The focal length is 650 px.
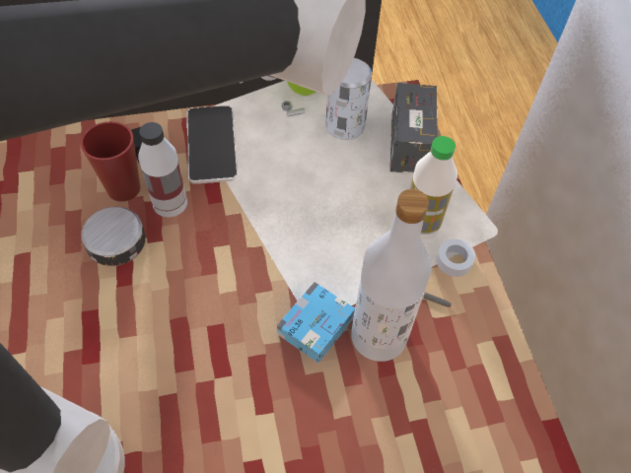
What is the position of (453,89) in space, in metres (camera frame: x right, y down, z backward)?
(0.444, -0.476, -2.094)

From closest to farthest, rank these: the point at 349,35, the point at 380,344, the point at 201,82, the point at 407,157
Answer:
the point at 201,82
the point at 349,35
the point at 380,344
the point at 407,157

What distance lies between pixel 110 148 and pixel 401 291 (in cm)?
51.4

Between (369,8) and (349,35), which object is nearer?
(349,35)

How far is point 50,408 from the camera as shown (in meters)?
0.613

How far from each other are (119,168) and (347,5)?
47.5 centimetres

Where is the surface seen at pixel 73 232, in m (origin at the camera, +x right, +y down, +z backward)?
(-0.357, -0.007, -0.956)

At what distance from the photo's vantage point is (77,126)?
1.072 m

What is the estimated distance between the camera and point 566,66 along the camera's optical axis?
1.153 meters

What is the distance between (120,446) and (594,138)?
88.4cm

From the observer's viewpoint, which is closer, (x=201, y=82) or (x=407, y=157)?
(x=201, y=82)

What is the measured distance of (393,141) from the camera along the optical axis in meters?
1.010

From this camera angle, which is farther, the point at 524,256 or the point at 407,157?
the point at 524,256

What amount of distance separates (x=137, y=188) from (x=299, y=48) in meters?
0.498

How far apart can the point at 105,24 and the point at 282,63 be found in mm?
191

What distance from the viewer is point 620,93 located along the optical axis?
101.4 centimetres

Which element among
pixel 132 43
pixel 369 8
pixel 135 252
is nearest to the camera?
pixel 132 43

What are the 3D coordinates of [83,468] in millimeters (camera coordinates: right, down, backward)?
(-240, 240, -669)

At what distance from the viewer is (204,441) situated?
791 mm

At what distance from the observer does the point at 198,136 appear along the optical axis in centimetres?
105.6

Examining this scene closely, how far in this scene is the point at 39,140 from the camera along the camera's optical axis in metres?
1.053

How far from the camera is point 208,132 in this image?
106.1 cm

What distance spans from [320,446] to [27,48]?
1.916 feet
